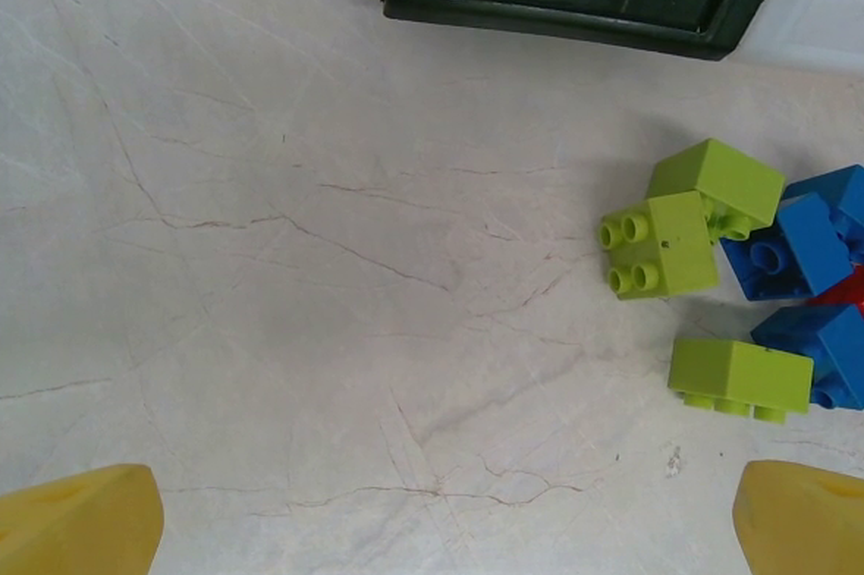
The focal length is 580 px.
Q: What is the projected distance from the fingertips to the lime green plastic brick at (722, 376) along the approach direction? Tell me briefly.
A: Something like 8.4 cm.
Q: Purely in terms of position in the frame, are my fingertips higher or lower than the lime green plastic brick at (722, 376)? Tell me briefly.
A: The fingertips are lower in the frame.
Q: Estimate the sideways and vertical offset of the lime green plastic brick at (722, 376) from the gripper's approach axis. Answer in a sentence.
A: It's 9.0 cm right and 3.8 cm down in the gripper's frame.
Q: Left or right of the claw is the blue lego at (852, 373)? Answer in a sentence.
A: I'm going with right.
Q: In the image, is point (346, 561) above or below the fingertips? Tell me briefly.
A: In the image, point (346, 561) is below the fingertips.
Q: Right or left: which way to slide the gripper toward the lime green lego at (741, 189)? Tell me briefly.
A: Confirmed: right.
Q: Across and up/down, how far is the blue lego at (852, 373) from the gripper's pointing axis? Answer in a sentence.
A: The alignment correction needed for the blue lego at (852, 373) in the tool frame is 13.8 cm right and 4.2 cm down.
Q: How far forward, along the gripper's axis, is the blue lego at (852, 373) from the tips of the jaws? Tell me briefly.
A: Roughly 9.0 cm ahead of the tips.
